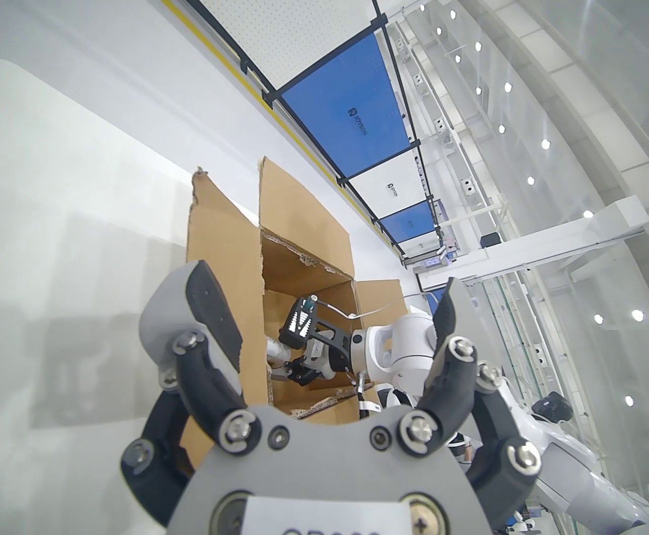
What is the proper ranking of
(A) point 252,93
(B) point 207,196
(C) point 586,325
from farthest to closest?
(C) point 586,325 → (A) point 252,93 → (B) point 207,196

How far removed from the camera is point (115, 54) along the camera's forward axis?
98.7 centimetres

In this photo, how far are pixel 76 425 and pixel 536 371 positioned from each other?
7.890 m

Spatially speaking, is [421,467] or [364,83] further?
[364,83]

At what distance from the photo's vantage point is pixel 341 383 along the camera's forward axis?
1.638 feet

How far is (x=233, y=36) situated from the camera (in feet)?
5.612

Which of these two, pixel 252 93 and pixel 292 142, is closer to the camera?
pixel 252 93

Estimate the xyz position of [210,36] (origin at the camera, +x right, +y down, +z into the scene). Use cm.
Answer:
(-88.6, -169.4, 165.6)

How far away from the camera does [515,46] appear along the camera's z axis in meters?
4.449

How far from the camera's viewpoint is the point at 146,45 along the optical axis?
115.3 centimetres

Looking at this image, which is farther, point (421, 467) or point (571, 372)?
point (571, 372)

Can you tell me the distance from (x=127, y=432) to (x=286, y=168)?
7.167 ft

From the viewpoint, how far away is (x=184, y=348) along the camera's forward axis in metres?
0.073

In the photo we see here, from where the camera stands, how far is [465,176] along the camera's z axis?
540.6 centimetres

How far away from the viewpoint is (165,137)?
3.716 ft

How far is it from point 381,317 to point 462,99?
24.464 feet

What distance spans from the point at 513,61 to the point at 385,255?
5048 mm

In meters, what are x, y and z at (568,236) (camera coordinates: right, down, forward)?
(4.951, -0.644, 4.768)

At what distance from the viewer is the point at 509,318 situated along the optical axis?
6.028m

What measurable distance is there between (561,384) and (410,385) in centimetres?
798.8

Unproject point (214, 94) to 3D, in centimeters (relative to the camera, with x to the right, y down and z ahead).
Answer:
(-77.3, -114.9, 154.5)

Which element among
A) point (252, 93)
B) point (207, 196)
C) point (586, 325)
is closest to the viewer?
point (207, 196)

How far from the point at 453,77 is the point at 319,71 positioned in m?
5.654
